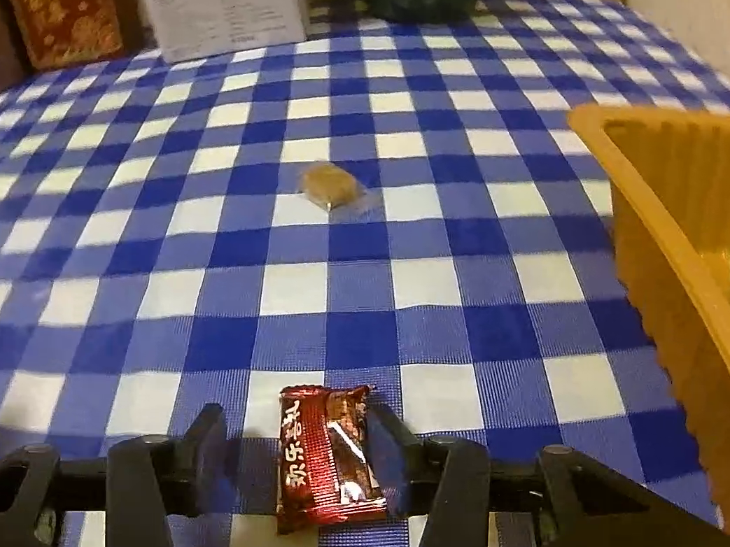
Query: Does a band rising from the image's bottom edge touch the brown wrapped candy at pixel (x=332, y=185) before it touches the red-wrapped snack? Return JSON.
Result: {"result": "no"}
Query: If you rotated this photo by 180 degrees, would the red-wrapped snack be the lower of the two, compared with the brown wrapped candy at pixel (x=332, y=185)? Return JSON.
Result: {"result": "no"}
Query: If two balls were rolled at equal speed straight from the camera, one to the red-wrapped snack and one to the brown wrapped candy at pixel (x=332, y=185), which object would be hit first, the red-wrapped snack or the brown wrapped candy at pixel (x=332, y=185)? Return JSON.
Result: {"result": "the red-wrapped snack"}
